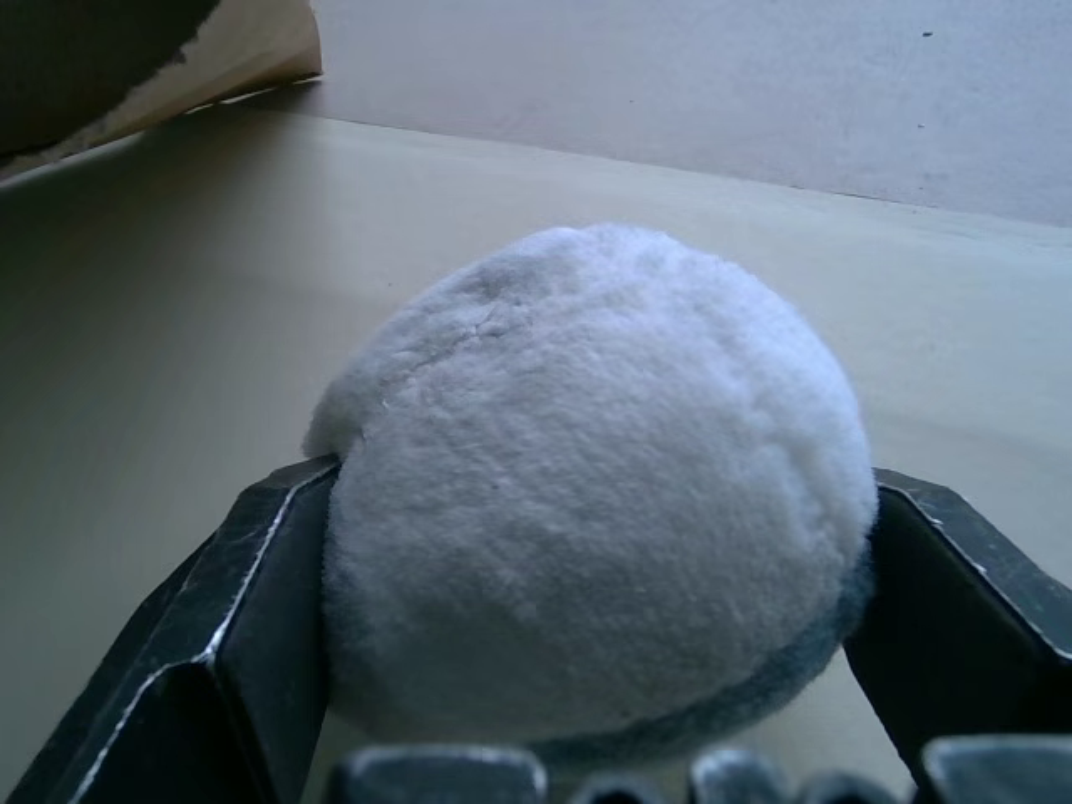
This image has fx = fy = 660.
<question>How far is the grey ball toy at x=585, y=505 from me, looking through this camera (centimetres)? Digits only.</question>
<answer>6.5</answer>
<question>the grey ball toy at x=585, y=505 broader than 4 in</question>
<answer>no</answer>
